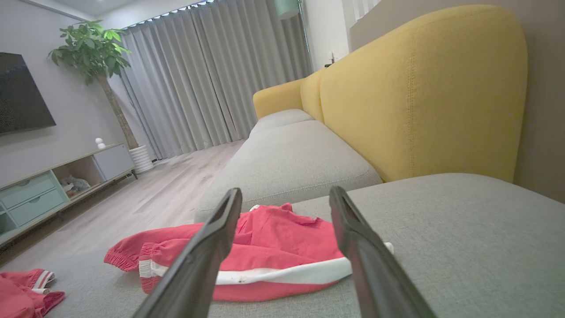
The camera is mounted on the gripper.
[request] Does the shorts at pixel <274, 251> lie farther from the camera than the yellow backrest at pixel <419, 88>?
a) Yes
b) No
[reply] b
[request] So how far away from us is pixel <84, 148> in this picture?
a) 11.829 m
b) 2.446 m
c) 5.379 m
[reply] b
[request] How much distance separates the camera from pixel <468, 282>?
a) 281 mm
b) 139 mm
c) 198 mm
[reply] c
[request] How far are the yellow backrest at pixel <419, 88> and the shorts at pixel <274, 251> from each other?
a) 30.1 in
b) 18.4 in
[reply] b
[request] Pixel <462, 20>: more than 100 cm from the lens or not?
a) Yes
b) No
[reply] b
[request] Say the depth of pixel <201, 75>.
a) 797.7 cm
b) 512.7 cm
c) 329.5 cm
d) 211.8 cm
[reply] c
